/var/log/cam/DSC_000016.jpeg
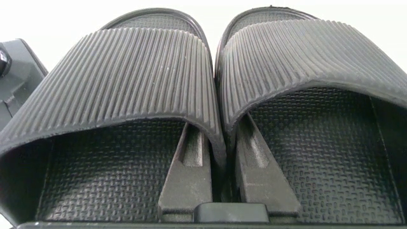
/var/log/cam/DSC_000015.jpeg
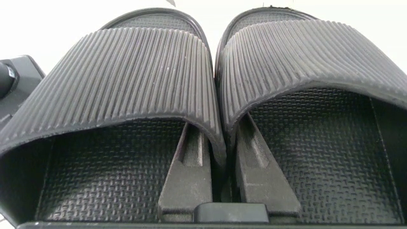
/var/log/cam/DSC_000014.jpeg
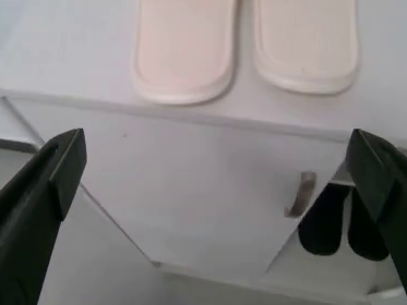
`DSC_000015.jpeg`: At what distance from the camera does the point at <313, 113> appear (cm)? Looks like 12.1cm.
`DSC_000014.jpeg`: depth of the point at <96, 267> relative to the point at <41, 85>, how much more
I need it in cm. The point at <96, 267> is farther by 61.4cm.
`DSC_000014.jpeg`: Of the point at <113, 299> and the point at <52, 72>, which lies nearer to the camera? The point at <52, 72> is the nearer one.
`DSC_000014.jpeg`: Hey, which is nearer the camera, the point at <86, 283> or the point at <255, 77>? The point at <255, 77> is in front.
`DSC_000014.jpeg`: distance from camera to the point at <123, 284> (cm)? 87.6cm from the camera.
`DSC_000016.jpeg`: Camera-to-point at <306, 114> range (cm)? Depth: 11.8cm.
